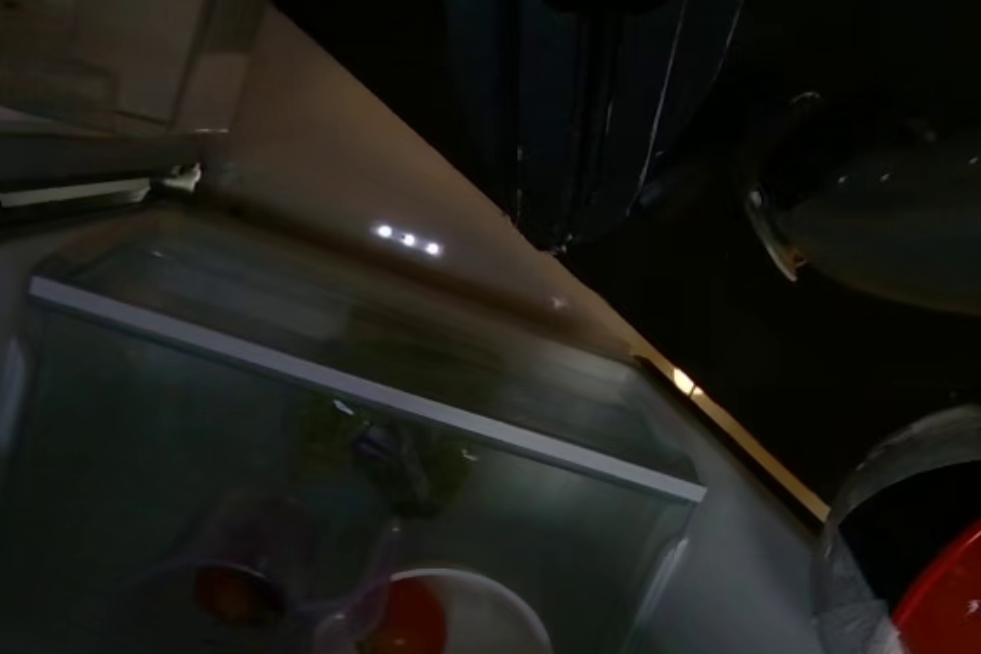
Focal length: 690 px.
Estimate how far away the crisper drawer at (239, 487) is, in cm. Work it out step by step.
True size: about 47.0 cm
Edges: (0, 429), (658, 591)
Size in the image = sqrt((658 - 0)^2 + (591 - 429)^2) = 678 px
Distance from the camera = focal length * true size / size in the image = 690 * 47.0 / 678 = 47.8 cm
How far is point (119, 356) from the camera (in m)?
0.468
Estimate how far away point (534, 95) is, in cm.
7.5
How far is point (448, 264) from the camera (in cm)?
80.9
